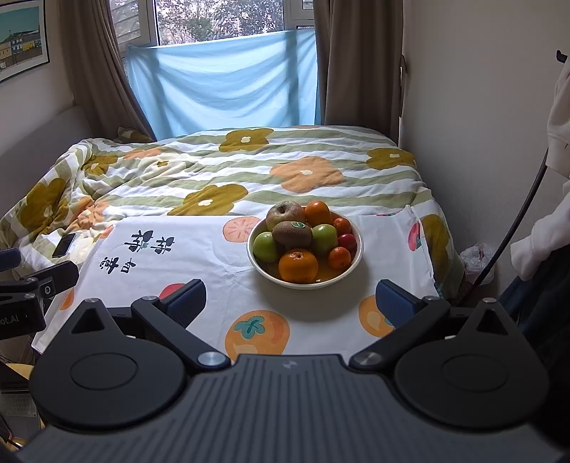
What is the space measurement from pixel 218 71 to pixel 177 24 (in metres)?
0.47

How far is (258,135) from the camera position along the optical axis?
1349 millimetres

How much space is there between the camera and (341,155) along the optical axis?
116.0 cm

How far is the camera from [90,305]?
72 millimetres

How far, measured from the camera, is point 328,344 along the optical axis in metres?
0.34

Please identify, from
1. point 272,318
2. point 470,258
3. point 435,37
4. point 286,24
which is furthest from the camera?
point 286,24

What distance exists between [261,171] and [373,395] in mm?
1073

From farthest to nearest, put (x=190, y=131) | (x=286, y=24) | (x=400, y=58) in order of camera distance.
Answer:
1. (x=190, y=131)
2. (x=286, y=24)
3. (x=400, y=58)

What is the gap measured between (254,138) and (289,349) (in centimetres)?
117.7

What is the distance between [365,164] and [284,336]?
91.6 cm

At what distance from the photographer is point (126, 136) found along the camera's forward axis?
62.13 inches

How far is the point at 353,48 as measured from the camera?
4.067 feet

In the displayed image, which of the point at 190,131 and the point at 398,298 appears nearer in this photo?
the point at 398,298

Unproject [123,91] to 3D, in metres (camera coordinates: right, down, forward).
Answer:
(-1.114, -0.867, 1.392)

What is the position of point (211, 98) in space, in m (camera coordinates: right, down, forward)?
(-0.512, -0.805, 1.591)

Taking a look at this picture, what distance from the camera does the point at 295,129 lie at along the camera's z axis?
134.8cm

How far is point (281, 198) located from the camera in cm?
92.3

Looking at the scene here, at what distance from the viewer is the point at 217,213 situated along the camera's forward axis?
2.829 ft

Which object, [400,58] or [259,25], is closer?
[400,58]

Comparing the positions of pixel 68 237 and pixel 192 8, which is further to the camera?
pixel 192 8

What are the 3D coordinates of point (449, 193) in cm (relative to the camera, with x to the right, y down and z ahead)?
(71.1, -11.6, 101.1)

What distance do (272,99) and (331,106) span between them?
0.40m

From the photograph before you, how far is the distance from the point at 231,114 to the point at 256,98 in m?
0.20
